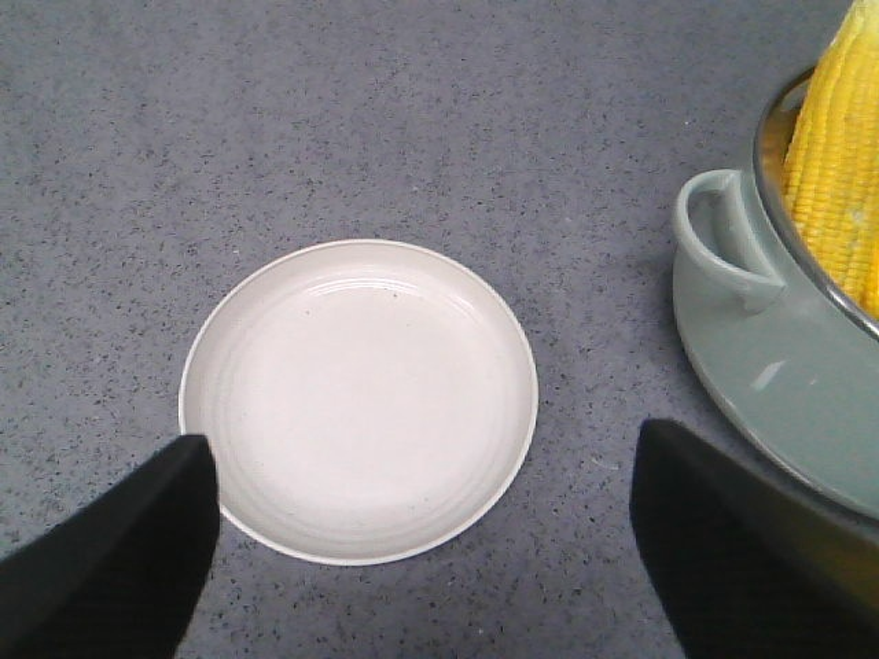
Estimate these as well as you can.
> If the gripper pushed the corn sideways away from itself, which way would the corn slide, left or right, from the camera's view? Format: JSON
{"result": "right"}
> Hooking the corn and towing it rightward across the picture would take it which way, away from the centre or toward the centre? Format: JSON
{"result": "away from the centre"}
